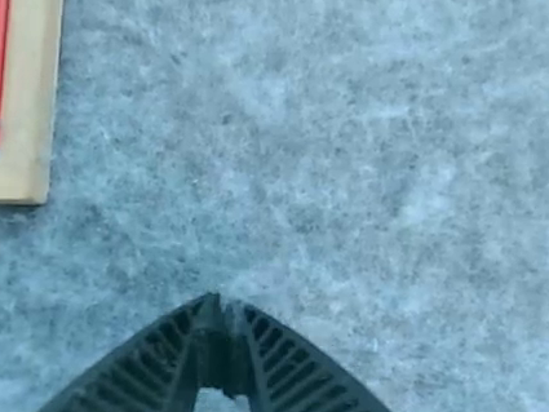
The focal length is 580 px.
Operator: Which has the larger distance to the camera, pixel (207, 351) or pixel (354, 91)?
Robot: pixel (354, 91)
Operator: What's the depth of pixel (410, 127) in this frame in meters?
Robot: 0.137
Operator: Let me know the depth of pixel (345, 92). Use meters.
Robot: 0.140
Operator: i need the depth for pixel (255, 278)
Use meters.
Robot: 0.135
Operator: Tell me the distance between the camera and pixel (286, 194). Use meters.
Robot: 0.137
Operator: From the viewpoint of this shot, is pixel (282, 133) under 0.068 m away?
Robot: No.
